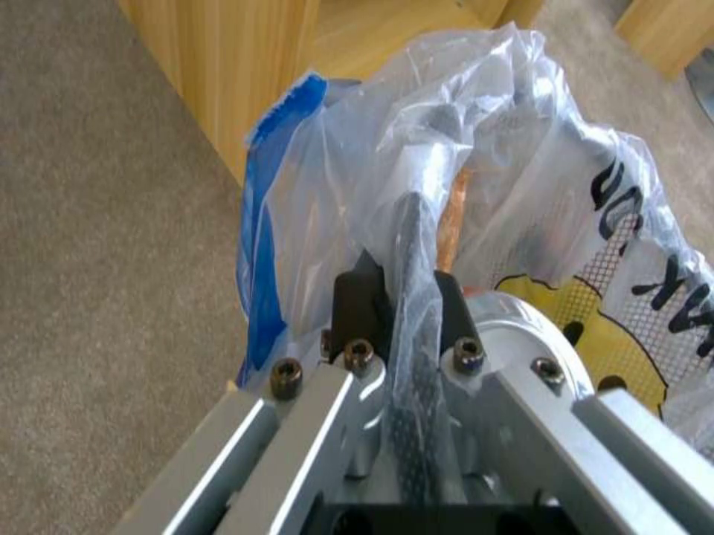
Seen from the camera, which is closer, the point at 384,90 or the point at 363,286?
the point at 363,286

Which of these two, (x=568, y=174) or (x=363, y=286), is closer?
(x=363, y=286)

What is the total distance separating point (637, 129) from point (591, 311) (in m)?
1.104

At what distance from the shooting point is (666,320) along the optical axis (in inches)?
8.81

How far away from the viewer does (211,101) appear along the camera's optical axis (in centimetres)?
55.8

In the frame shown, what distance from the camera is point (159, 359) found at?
1.500 feet

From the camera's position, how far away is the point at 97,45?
1.998ft

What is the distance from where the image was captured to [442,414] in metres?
0.100

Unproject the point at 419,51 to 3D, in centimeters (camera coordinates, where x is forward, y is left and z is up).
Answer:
(17.8, -3.2, 8.1)

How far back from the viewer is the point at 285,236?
0.183 meters

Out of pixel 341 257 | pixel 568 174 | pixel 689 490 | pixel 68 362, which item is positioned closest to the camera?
pixel 689 490

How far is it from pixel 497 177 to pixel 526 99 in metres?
0.036

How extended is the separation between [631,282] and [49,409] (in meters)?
0.564

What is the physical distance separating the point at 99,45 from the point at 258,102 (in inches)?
14.04

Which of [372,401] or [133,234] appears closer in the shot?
[372,401]

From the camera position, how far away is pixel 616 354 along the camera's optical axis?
23.9 cm

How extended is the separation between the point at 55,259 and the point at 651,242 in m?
0.622

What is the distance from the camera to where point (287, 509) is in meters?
0.063

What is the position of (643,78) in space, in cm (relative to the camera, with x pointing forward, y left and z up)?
(121.4, -98.0, 48.9)

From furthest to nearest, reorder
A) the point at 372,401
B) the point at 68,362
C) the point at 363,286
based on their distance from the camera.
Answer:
the point at 68,362 > the point at 363,286 > the point at 372,401

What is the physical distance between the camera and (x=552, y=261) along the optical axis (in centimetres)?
24.3

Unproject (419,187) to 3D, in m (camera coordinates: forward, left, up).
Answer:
(0.129, -0.023, 0.022)

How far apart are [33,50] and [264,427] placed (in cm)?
74.2
